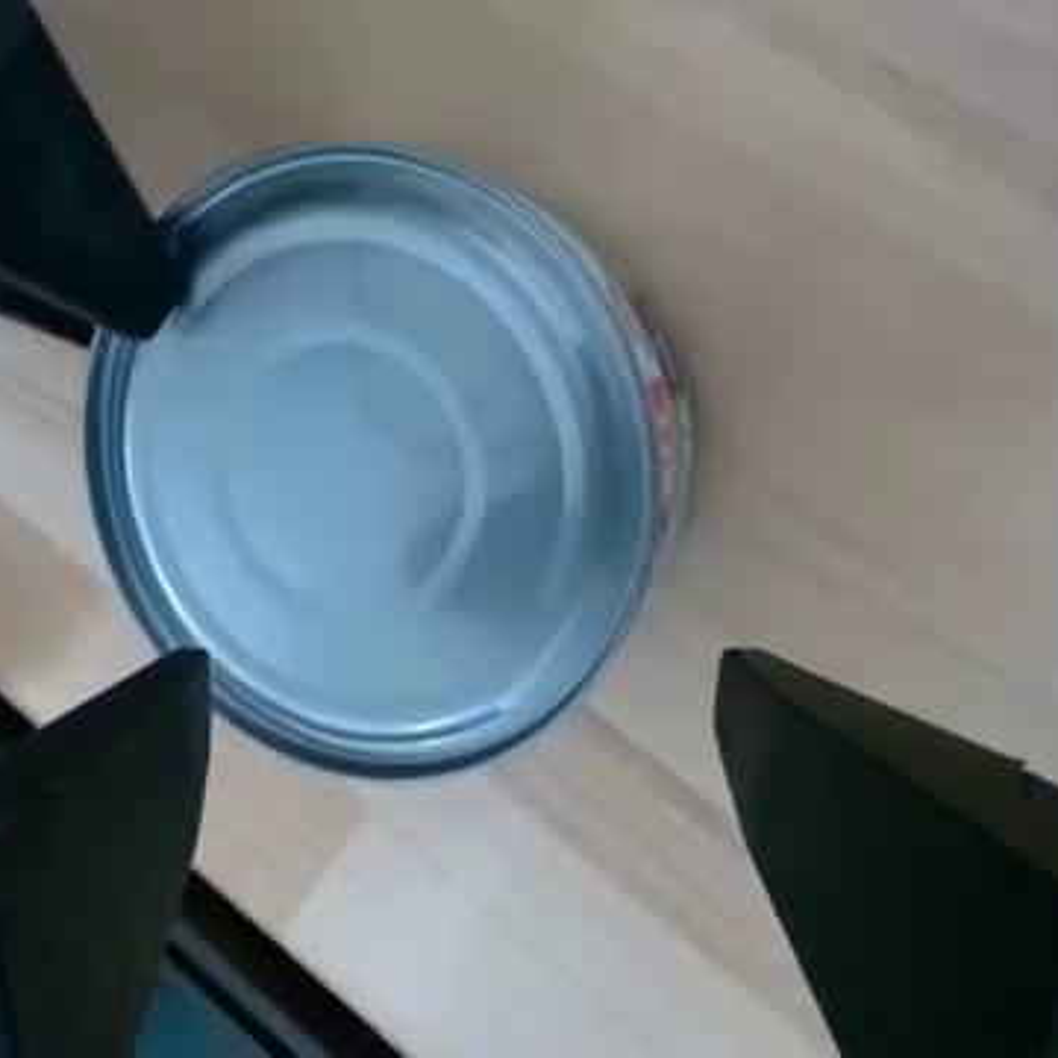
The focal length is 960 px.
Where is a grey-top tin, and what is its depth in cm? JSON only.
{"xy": [377, 474], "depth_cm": 13.0}
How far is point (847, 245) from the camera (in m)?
0.130
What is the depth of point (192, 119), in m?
0.164
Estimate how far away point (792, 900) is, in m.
0.095
